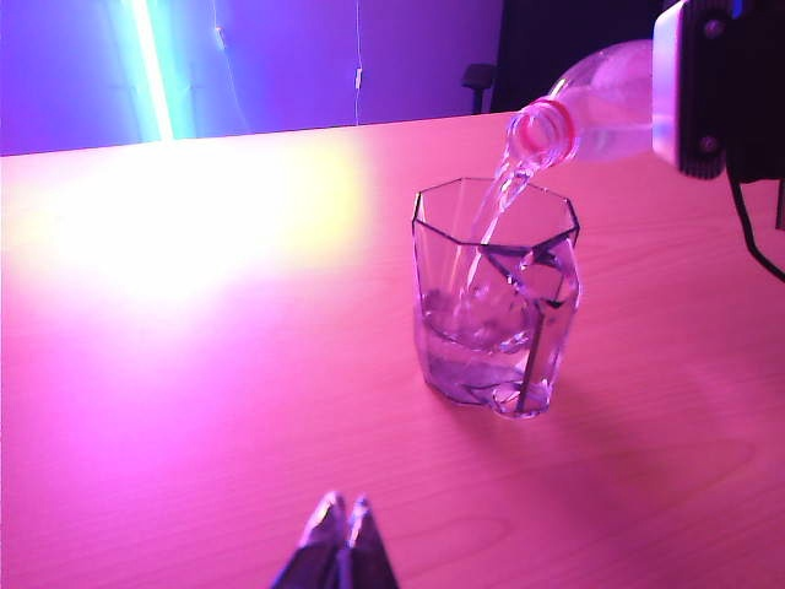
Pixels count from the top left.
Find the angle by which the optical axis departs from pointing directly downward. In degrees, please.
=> 57
